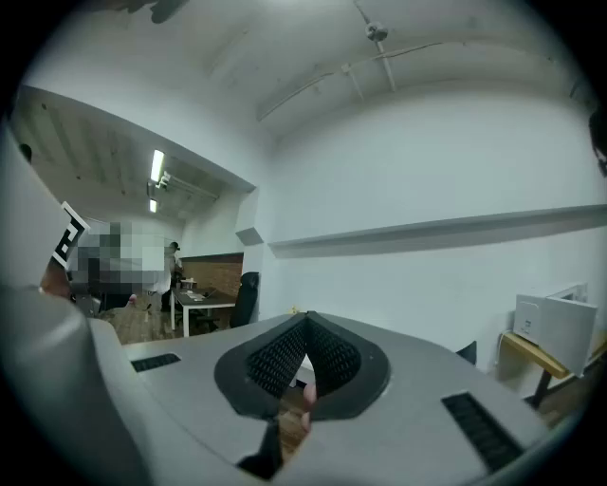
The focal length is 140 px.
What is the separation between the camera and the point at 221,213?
2.563 meters

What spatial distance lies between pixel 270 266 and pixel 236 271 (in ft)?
2.833

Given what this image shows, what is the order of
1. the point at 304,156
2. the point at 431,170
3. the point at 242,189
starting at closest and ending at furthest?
the point at 431,170 < the point at 304,156 < the point at 242,189

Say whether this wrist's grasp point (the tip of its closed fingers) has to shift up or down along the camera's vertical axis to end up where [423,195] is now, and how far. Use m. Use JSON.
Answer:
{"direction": "up", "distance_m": 0.353}

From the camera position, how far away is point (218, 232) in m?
2.451

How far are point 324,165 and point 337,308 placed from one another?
4.172ft

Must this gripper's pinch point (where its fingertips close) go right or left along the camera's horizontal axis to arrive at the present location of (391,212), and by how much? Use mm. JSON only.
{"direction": "right", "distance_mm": 569}

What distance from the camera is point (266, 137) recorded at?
173.2 cm

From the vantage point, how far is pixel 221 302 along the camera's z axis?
158.2 centimetres

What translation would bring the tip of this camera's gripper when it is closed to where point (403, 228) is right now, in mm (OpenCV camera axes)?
(670, -149, 745)

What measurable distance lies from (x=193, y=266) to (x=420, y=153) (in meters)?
5.160

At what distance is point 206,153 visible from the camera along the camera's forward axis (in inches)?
41.41

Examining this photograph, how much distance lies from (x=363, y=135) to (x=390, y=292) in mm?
1335

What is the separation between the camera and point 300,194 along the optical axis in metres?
1.350

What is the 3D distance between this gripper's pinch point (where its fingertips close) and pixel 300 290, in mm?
1273

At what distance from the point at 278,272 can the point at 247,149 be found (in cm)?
147.4

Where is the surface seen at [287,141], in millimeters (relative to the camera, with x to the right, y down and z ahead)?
(-234, -1385, 1729)

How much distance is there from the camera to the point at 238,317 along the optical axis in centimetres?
120.5

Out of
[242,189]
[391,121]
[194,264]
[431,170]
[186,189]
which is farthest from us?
[194,264]

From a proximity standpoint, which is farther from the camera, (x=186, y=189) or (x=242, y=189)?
(x=186, y=189)

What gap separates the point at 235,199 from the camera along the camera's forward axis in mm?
2285

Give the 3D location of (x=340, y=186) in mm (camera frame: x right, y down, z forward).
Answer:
(287, -458, 1110)

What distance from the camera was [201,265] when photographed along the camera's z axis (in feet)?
10.074

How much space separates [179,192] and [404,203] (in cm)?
484.2

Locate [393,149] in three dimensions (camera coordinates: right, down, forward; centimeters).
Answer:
(68.3, -72.1, 89.2)

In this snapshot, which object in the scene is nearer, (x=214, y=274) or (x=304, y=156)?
(x=304, y=156)

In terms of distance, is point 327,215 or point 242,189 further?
point 242,189
